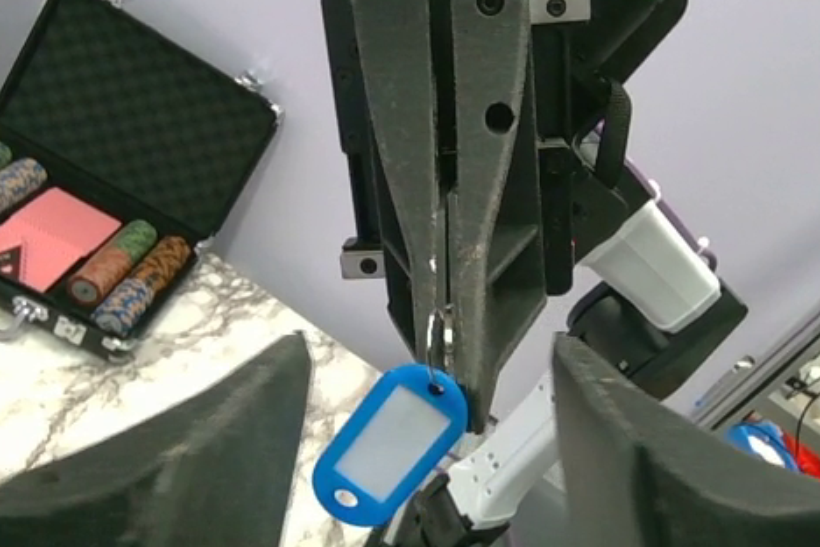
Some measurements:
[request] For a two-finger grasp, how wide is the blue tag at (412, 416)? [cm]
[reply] Somewhere near 2.1 centimetres.
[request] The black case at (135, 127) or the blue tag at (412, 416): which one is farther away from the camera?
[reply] The black case.
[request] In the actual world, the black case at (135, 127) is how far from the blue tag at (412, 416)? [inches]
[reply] Best guess: 32.9 inches.
